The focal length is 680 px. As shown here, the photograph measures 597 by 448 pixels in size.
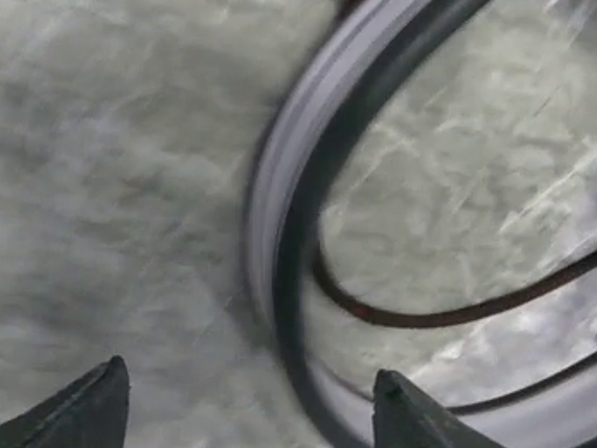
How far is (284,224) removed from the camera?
0.445 feet

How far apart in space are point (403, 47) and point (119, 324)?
0.09 meters

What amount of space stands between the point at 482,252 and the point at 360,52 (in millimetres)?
99

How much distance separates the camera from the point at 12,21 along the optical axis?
129 mm

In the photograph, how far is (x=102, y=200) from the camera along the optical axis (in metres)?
0.15

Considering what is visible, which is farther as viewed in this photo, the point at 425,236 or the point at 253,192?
the point at 425,236

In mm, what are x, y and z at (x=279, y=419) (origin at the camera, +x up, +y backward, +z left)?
(-59, -198, 6)

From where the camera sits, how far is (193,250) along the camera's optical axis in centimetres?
16.4

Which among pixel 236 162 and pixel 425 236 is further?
pixel 425 236

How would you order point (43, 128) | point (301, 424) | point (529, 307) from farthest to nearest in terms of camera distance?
point (529, 307), point (301, 424), point (43, 128)

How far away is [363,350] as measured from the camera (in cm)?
20.2

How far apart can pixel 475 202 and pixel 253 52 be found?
0.08 meters

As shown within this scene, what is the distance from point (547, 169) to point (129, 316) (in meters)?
0.13

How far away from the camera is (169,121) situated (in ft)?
0.49

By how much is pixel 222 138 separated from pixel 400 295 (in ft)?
0.25

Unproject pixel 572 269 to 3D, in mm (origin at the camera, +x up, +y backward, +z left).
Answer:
(-16, -231, -93)

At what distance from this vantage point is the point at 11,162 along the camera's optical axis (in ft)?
0.45

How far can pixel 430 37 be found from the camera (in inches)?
4.83

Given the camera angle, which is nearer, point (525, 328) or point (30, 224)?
point (30, 224)

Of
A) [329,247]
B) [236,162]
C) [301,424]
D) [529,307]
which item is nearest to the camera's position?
[236,162]

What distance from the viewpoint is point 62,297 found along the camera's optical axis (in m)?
0.15

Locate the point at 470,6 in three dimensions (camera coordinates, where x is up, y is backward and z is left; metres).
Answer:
(0.037, -0.122, -0.030)

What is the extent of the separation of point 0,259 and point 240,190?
0.183ft
